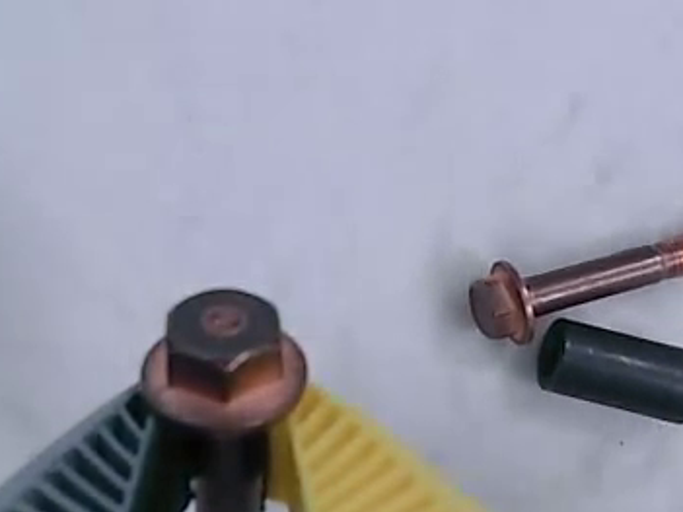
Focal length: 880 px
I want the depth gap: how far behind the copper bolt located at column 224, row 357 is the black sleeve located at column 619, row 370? 10.4 cm
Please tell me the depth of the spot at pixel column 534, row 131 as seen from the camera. 23.3 cm
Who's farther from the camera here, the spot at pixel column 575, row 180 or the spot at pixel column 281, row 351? the spot at pixel column 575, row 180
